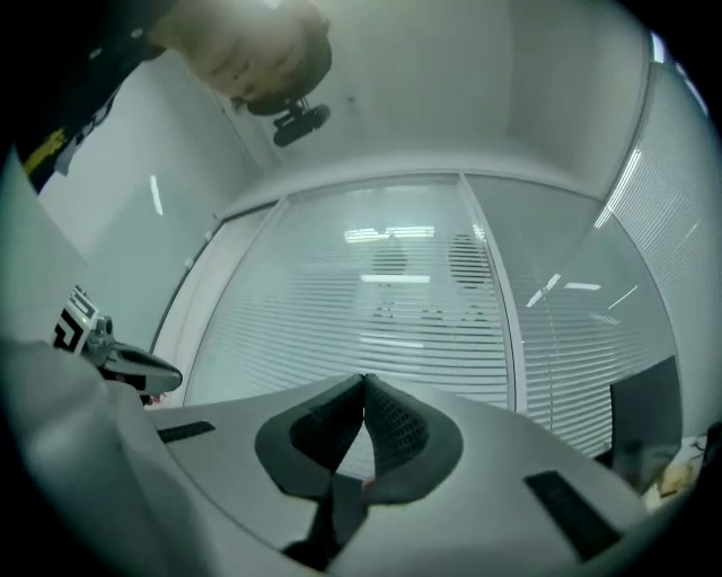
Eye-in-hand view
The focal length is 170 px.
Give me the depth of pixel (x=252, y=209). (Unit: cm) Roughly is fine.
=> ~152cm.
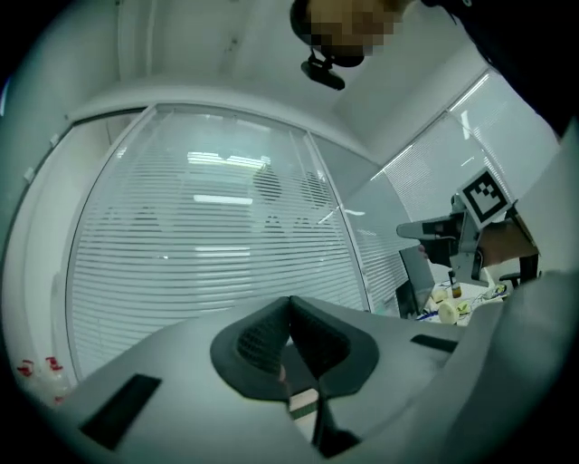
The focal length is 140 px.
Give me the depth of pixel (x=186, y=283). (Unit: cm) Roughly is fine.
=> ~38cm.
